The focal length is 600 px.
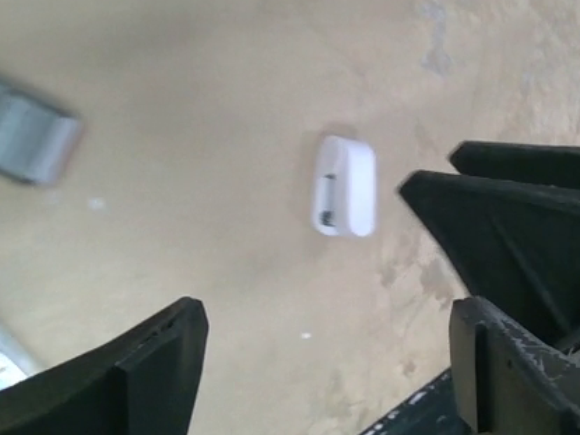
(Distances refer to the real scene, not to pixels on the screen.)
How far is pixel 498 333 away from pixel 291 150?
0.292 meters

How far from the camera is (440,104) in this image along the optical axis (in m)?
0.461

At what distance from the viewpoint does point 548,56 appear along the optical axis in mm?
529

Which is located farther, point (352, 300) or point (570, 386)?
point (352, 300)

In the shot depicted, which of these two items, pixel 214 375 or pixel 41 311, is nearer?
pixel 41 311

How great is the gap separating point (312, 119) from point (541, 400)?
0.330 metres

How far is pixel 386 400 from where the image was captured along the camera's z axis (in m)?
0.463

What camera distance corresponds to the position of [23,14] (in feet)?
1.000

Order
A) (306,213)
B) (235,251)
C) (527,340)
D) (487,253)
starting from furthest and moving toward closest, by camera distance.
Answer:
(306,213) → (235,251) → (487,253) → (527,340)

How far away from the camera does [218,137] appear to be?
0.365 meters

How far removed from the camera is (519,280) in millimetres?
201

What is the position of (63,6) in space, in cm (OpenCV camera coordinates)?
(-11.2, -10.6, 31.4)

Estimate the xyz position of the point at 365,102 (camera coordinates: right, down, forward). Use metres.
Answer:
(0.054, -0.081, 0.421)

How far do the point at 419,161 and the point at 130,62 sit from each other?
0.738 feet

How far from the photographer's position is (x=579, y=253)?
18.5 centimetres

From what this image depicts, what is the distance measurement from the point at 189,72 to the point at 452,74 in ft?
0.719

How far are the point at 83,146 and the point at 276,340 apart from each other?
17.2 centimetres

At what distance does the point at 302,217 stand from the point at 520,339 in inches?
11.73

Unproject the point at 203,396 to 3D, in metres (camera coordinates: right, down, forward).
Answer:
(-0.052, 0.110, 0.379)

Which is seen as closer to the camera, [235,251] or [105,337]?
[105,337]

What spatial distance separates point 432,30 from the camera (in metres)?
0.448

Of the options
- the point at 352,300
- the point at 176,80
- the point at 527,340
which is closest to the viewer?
the point at 527,340

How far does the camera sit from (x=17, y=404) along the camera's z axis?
0.085m
